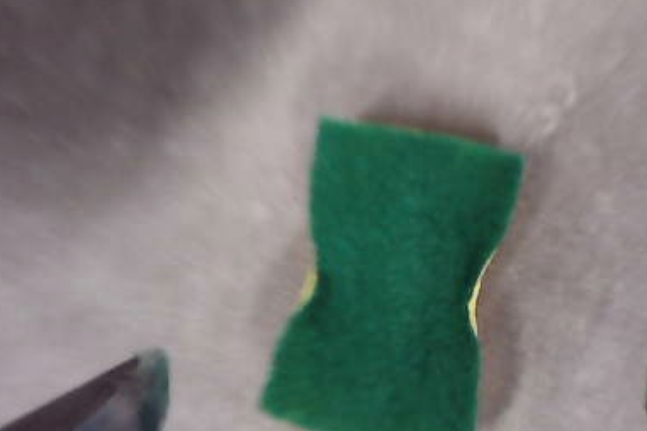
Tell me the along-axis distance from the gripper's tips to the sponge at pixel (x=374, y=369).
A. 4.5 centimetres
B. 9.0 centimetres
B. 9.0 centimetres
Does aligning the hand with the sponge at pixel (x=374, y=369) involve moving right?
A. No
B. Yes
A. No
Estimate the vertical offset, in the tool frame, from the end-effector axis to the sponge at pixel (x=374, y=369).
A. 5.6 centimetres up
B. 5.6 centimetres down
B. 5.6 centimetres down
